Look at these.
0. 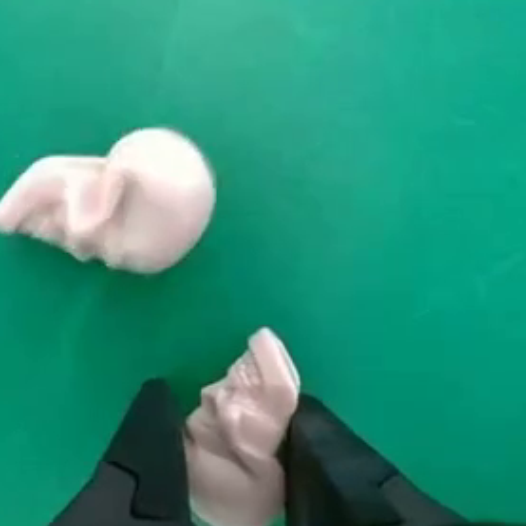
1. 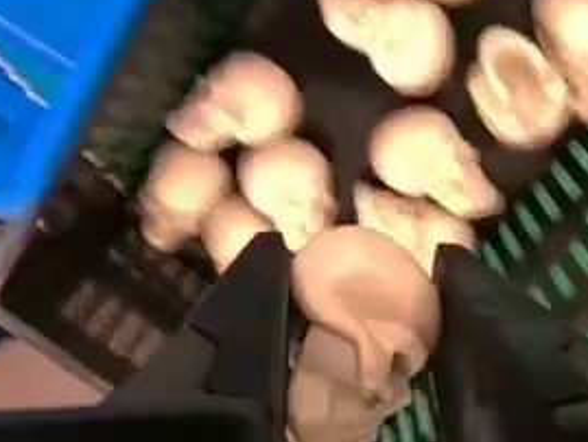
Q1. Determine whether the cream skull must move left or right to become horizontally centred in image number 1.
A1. Left.

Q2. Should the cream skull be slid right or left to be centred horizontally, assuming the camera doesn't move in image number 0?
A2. Right.

